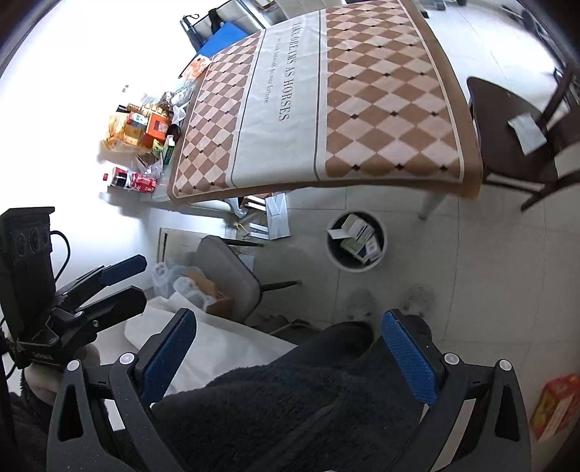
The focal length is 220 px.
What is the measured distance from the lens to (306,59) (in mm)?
439

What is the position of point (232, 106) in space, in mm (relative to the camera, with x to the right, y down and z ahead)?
(-165, -411, 552)

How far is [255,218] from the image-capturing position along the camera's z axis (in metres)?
1.379

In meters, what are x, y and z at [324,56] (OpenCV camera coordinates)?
(0.093, -0.485, 0.412)

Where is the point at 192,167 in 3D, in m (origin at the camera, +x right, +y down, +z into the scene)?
(-0.295, -0.240, 0.612)

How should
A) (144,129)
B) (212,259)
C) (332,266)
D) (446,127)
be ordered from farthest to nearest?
(332,266)
(212,259)
(144,129)
(446,127)

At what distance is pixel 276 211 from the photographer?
127.9cm

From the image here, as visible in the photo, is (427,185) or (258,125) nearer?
(427,185)

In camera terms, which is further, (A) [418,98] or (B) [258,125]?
(B) [258,125]

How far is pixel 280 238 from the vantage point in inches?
50.70

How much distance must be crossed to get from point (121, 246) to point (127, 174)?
1.073 ft

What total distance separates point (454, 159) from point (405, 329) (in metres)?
0.355

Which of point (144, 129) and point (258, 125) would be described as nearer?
point (258, 125)

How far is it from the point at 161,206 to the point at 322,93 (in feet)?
2.914

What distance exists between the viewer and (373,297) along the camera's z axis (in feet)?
3.301

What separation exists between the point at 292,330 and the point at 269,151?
884 millimetres

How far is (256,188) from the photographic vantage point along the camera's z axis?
52.3 centimetres

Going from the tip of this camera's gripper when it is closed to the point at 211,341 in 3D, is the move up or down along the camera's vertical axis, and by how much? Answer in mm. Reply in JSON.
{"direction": "down", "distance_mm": 286}

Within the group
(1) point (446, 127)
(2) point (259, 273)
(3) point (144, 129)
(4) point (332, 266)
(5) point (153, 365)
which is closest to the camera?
(5) point (153, 365)

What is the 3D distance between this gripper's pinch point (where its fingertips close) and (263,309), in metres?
1.248

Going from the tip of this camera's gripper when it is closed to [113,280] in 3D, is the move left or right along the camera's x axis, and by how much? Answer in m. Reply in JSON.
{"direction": "left", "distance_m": 0.176}

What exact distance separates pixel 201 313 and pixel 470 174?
83.3cm

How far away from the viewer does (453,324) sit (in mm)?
788

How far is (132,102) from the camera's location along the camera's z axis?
67.4 cm

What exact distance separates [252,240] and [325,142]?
3.348ft

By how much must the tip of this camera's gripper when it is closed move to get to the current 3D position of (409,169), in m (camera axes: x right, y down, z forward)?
(0.209, -0.169, 0.201)

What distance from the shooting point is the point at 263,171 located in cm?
47.6
